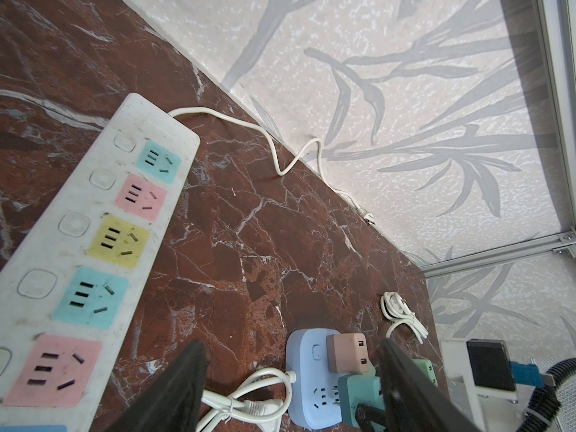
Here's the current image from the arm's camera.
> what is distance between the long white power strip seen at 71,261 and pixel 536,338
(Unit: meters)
Looks like 0.909 m.
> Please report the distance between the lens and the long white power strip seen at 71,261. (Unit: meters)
0.174 m.
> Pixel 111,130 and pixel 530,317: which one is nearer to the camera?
Looks like pixel 111,130.
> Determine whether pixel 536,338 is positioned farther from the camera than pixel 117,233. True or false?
true
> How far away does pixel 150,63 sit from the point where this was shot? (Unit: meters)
About 0.316 m from the camera.
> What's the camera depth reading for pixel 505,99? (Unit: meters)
Roughly 0.396 m.
